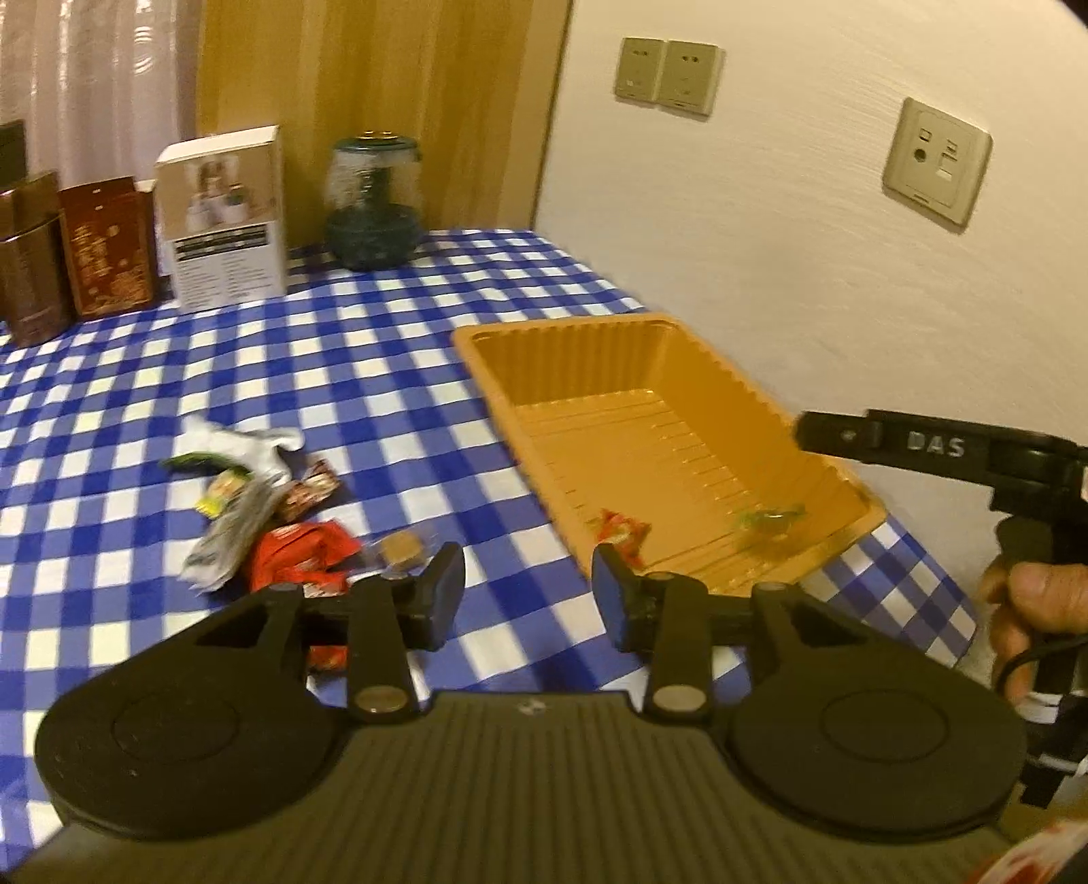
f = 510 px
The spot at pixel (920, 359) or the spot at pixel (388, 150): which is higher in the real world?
It's the spot at pixel (388, 150).
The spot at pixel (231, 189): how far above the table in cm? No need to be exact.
Its height is 14cm.
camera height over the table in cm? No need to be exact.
It's 25cm up.
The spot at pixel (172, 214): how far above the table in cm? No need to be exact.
It's 12cm up.
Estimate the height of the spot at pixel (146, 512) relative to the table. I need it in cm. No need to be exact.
It's 0cm up.
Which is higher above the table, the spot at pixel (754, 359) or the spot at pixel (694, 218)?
The spot at pixel (694, 218) is higher.
